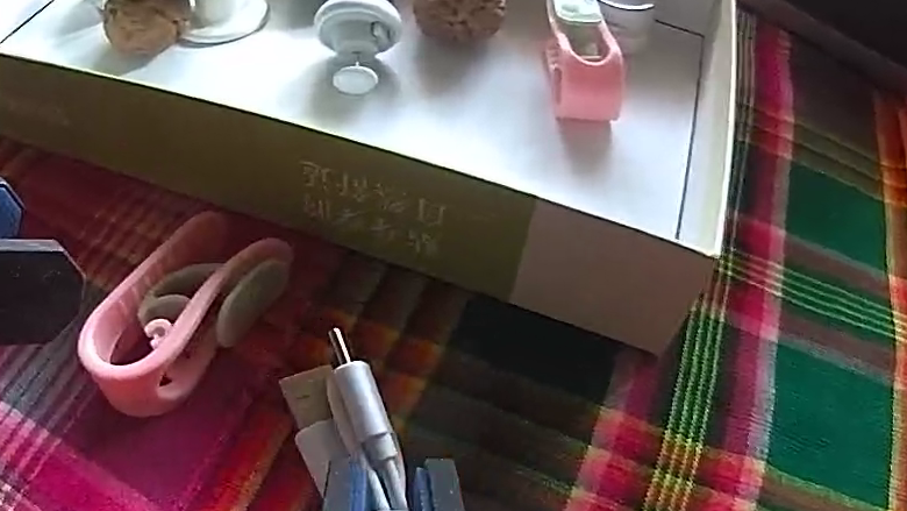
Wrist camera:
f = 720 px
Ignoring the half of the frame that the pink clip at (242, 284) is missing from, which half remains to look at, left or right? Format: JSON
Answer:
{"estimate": "left"}
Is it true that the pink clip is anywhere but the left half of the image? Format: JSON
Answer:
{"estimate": "no"}
